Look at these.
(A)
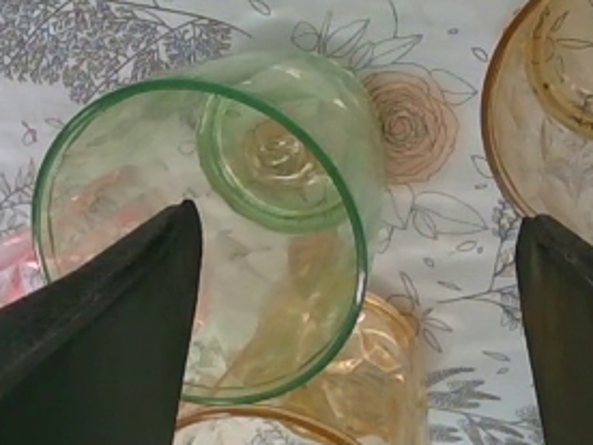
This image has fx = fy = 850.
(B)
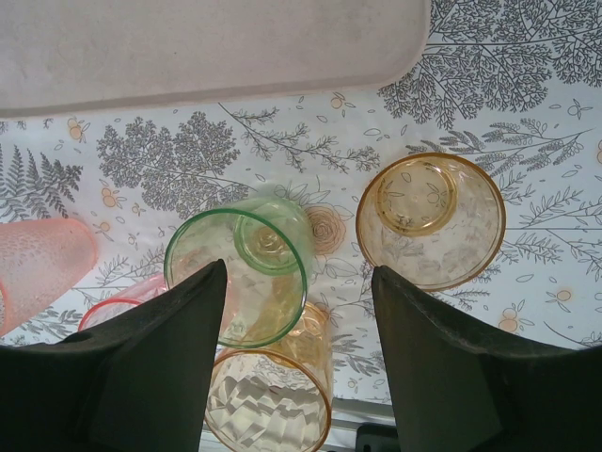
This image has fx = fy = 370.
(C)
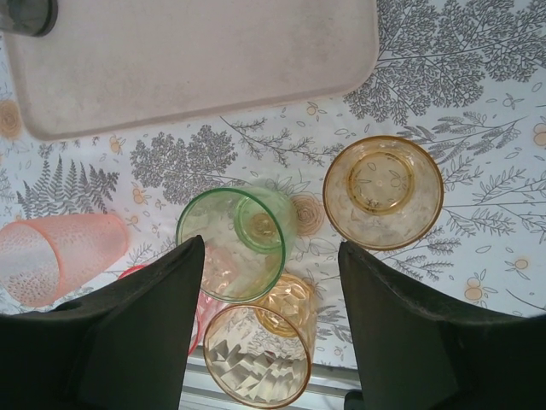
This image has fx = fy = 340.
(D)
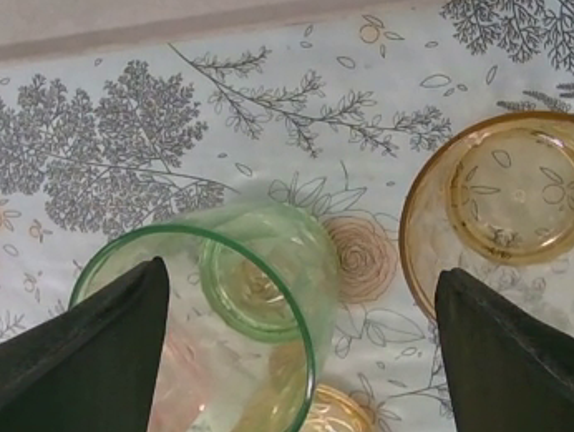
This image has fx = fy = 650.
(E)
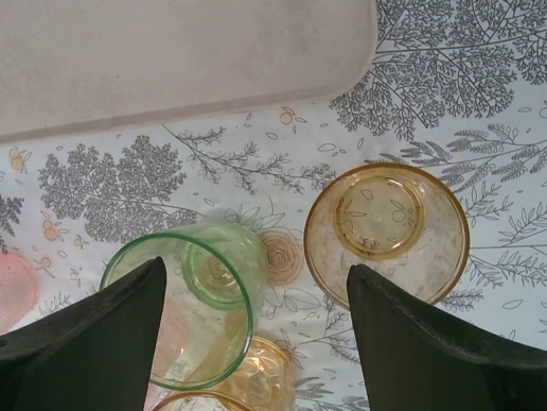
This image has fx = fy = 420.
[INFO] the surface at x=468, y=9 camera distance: 24.0 centimeters
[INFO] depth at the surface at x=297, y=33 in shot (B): 24.4 centimeters
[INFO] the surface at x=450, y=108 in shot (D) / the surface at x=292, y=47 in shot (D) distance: 6.8 centimeters
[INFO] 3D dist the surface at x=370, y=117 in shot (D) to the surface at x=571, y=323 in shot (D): 11.0 centimeters
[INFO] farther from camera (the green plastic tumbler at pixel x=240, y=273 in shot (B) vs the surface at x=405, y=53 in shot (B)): the green plastic tumbler at pixel x=240, y=273 in shot (B)
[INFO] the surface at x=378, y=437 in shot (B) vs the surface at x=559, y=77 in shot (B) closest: the surface at x=559, y=77 in shot (B)
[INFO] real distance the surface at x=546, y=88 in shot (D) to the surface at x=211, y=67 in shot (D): 13.4 centimeters
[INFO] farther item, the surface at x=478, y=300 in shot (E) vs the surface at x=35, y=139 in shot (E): the surface at x=35, y=139 in shot (E)
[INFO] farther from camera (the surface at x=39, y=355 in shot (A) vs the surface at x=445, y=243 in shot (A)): the surface at x=445, y=243 in shot (A)
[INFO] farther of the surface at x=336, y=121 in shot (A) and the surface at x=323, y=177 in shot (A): the surface at x=323, y=177 in shot (A)
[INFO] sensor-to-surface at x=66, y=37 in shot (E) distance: 28.8 centimeters
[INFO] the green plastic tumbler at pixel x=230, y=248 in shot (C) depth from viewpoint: 33.2 centimeters
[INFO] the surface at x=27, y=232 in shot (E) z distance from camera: 32.3 centimeters
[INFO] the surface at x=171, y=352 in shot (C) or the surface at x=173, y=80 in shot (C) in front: the surface at x=171, y=352 in shot (C)
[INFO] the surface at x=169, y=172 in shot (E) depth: 29.1 centimeters
